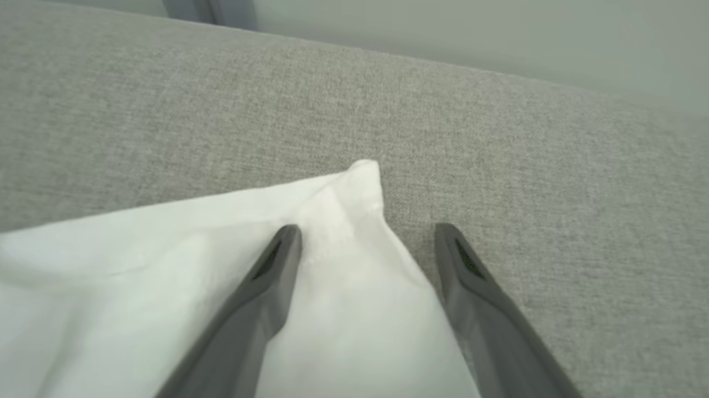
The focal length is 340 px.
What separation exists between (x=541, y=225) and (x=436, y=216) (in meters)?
0.04

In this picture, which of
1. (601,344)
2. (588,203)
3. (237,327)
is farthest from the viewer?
(588,203)

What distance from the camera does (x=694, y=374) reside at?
11.0 cm

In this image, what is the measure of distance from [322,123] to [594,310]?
11.7 centimetres

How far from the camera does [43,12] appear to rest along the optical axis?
14.0 cm

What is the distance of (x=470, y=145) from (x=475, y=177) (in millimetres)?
15

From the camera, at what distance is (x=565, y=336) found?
0.11 meters

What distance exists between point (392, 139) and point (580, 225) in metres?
0.08

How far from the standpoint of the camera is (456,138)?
14.1 centimetres

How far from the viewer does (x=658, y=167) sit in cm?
15.0

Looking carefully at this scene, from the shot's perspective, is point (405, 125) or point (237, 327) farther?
point (405, 125)

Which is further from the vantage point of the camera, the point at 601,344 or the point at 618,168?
the point at 618,168

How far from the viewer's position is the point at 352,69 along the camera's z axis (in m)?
0.15

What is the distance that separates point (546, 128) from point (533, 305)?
83mm

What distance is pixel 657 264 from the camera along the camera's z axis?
12.5 cm

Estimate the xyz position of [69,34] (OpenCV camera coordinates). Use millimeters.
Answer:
(-118, -68, 135)

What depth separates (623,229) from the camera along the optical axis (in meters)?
0.13

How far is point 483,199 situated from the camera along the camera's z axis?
129 mm

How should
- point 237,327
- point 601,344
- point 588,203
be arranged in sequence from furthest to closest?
point 588,203
point 601,344
point 237,327

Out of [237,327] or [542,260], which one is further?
[542,260]

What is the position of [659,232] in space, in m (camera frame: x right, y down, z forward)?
(0.122, 0.013, 0.133)

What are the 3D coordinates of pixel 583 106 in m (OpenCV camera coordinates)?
(0.109, -0.044, 0.161)
